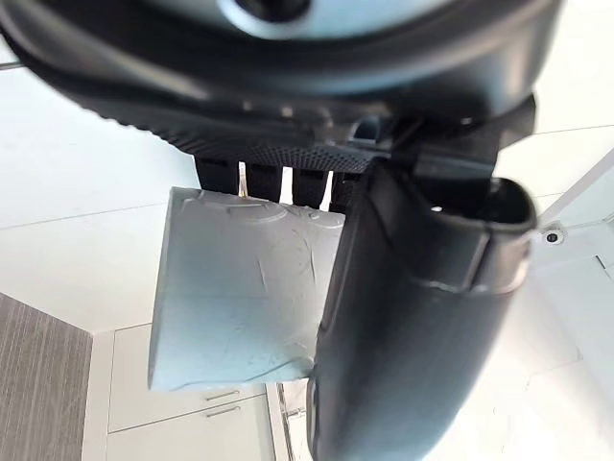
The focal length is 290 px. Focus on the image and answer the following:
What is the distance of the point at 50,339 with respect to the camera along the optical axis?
1.031 metres

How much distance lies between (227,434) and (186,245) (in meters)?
1.358

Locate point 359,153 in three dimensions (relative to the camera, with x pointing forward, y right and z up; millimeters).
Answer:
(66, 9, 20)

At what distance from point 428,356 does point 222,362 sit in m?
0.065

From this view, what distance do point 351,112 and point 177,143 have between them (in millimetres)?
52

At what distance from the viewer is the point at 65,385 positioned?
105.8 centimetres

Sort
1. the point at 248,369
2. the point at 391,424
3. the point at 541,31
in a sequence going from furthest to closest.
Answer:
the point at 248,369 > the point at 391,424 > the point at 541,31

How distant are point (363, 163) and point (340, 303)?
3.7 centimetres

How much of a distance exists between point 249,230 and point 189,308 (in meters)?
0.032

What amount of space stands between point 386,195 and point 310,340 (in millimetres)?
64

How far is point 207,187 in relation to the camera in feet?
0.402

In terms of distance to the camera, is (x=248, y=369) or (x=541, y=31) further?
(x=248, y=369)

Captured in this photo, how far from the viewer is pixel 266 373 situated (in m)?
0.094

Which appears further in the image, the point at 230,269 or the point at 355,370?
the point at 230,269

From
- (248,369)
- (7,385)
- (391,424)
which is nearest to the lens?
(391,424)

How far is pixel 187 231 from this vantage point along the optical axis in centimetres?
9.8

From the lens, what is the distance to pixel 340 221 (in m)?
0.117

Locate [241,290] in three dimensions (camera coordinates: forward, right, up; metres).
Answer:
(0.098, -0.027, -0.016)

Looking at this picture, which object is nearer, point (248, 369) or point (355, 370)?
point (355, 370)

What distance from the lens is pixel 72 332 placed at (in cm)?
113.7

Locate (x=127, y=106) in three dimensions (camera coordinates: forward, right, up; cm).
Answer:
(5.4, -3.6, 2.5)

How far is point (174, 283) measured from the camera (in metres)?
0.092

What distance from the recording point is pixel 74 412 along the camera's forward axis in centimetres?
107.1
